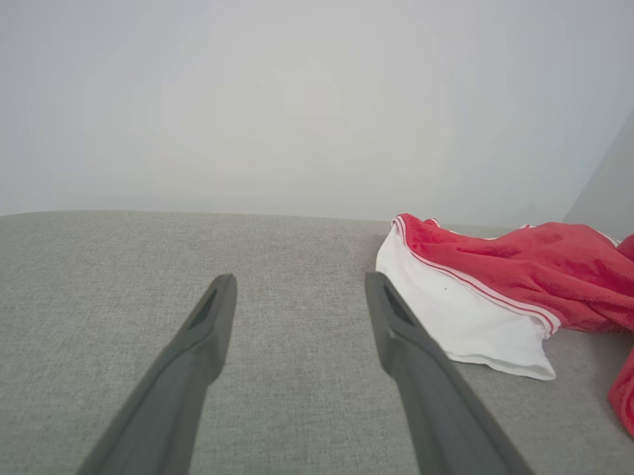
Operator: So how far away from us is the point at [307, 164] in this picture?
Robot: 20.6 inches
Operator: Quick one: depth of the point at [586, 146]?
Robot: 23.7 inches
Operator: Camera-to-point at [601, 61] range?
Robot: 20.1 inches
Operator: Checking: how far is the point at [615, 26] from my camera right now?
Robot: 18.9 inches
Operator: Need depth of the point at [231, 422] from the camera.
Robot: 7.0 inches
Operator: What's the depth of the point at [398, 186] in this frame?
Robot: 22.8 inches
